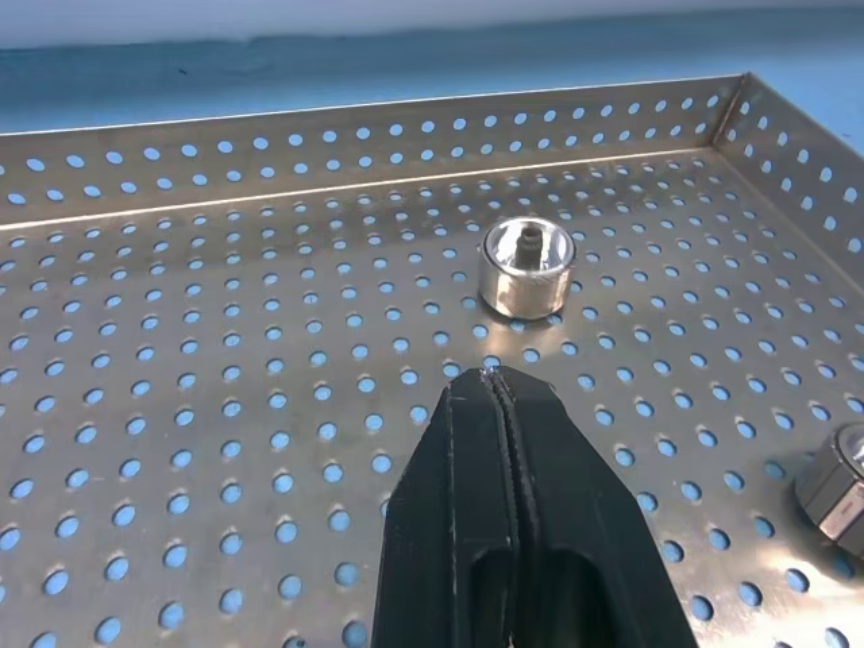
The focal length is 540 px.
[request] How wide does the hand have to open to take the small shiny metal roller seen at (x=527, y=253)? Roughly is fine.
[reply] Just about 3 centimetres.
